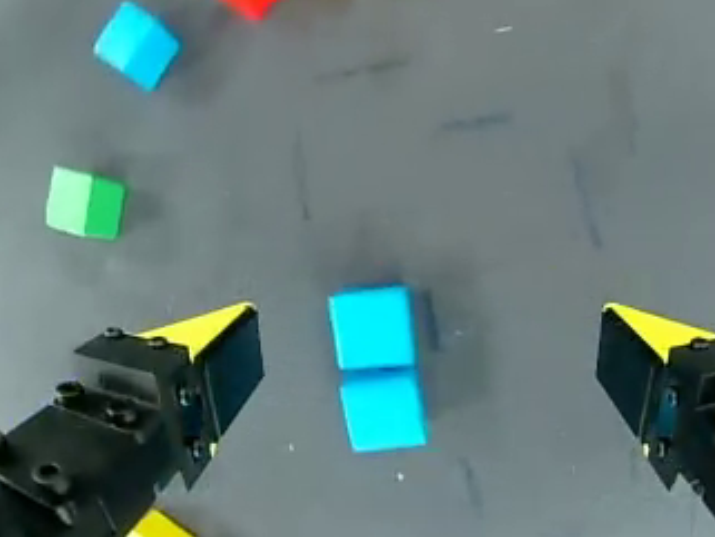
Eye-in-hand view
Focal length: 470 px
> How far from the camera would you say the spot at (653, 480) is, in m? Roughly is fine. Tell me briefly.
Seen from the camera, the spot at (653, 480) lies at a depth of 0.20 m.
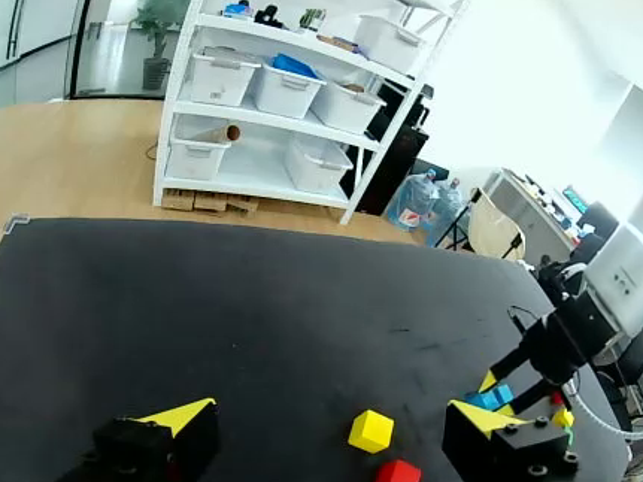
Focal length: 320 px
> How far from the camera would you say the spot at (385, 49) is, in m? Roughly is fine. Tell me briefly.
Seen from the camera, the spot at (385, 49) lies at a depth of 1.24 m.
